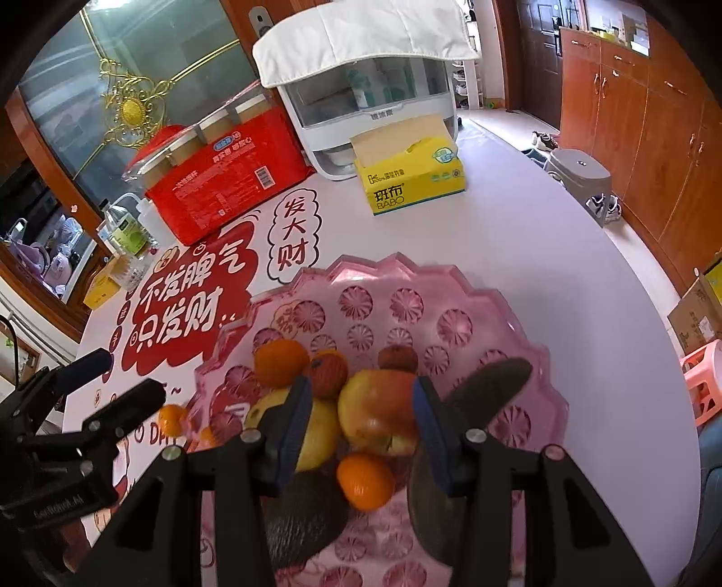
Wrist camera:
the spot at pixel <187, 281> z distance from camera: 40.2 cm
range delta the spot at pixel <316, 235> minus the spot at pixel <348, 485>: 21.1 cm
lens-to-spot at pixel <265, 350> distance: 20.0 cm
closer: the spot at pixel <527, 425> or the spot at pixel <125, 286>: The spot at pixel <527, 425>
the spot at pixel <293, 440> depth: 8.2 cm
the spot at pixel <316, 235> → the spot at pixel <348, 485> length: 30.5 cm
